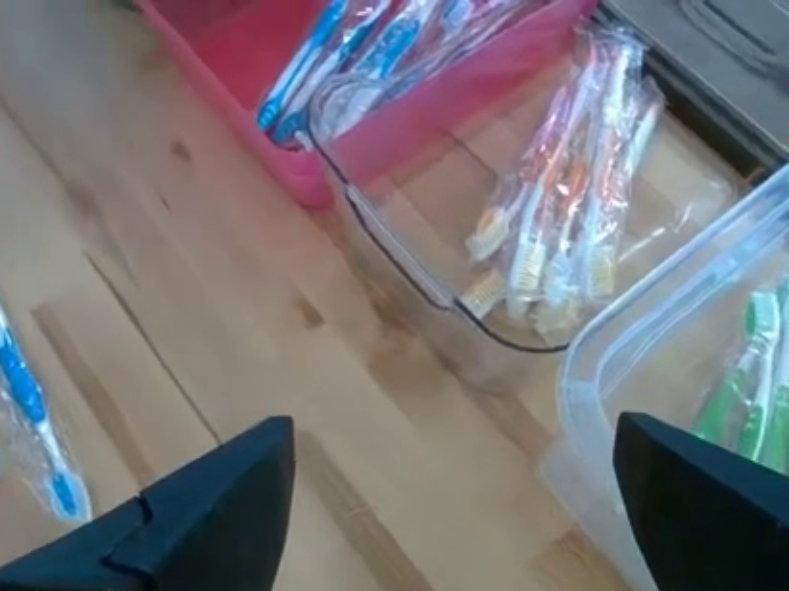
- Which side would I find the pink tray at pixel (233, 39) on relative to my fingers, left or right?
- Left.
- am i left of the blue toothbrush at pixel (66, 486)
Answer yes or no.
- No.
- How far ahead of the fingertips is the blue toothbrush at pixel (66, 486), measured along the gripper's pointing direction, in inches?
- 7.0 inches.
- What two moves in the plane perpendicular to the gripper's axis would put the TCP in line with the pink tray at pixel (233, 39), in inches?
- 5.3 inches left, 3.9 inches up.
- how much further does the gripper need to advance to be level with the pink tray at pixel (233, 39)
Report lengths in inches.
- 15.0 inches.
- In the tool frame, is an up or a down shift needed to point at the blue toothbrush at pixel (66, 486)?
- Down.
